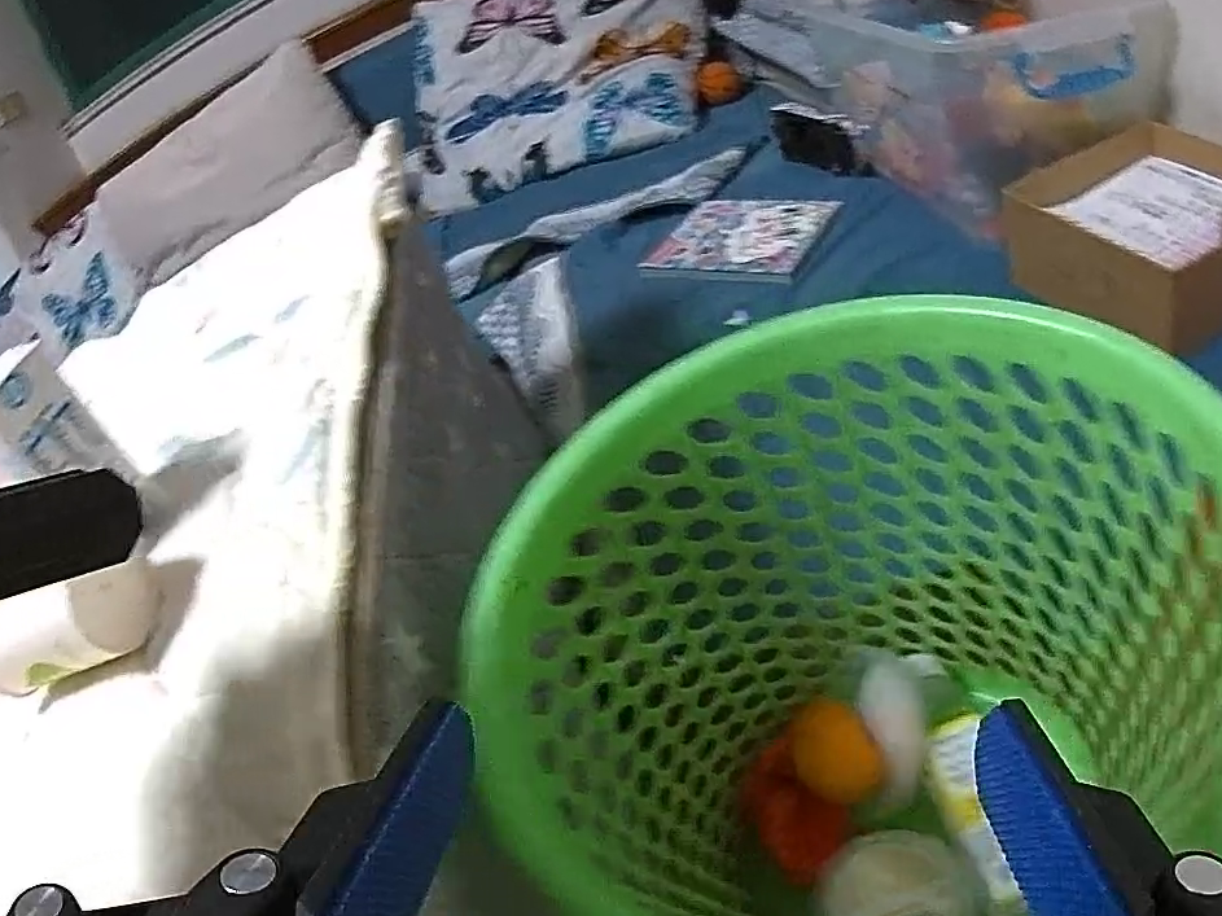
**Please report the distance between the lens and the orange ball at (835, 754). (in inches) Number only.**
15.2

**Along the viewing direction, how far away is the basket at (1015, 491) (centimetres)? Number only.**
33.6

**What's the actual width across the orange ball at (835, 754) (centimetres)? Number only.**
4.3

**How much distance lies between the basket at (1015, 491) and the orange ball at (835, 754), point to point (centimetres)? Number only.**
15.8

